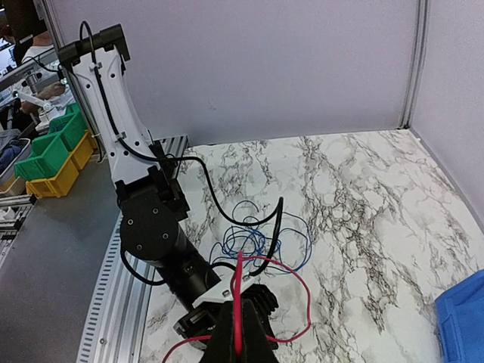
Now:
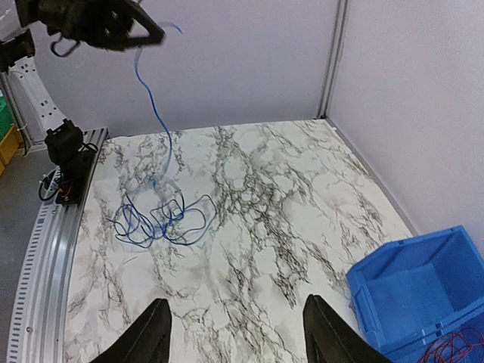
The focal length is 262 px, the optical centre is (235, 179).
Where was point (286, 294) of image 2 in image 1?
[376, 318]
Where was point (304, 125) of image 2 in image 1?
[389, 136]
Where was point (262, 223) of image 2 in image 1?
[353, 242]
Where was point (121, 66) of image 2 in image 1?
[201, 73]
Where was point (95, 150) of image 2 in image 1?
[176, 161]
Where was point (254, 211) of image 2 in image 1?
[346, 229]
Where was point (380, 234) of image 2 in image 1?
[467, 256]
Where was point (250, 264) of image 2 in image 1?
[342, 286]
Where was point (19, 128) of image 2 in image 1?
[93, 135]
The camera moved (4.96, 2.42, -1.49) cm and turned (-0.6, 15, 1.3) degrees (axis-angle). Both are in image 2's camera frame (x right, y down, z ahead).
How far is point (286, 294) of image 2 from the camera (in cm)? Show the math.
Match in image 1: (376, 318)
Lens distortion: too large to triangulate
Depth ≈ 39.7 cm
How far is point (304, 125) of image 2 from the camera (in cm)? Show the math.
Match in image 1: (389, 136)
Lens distortion: too large to triangulate
Depth ≈ 78.3 cm
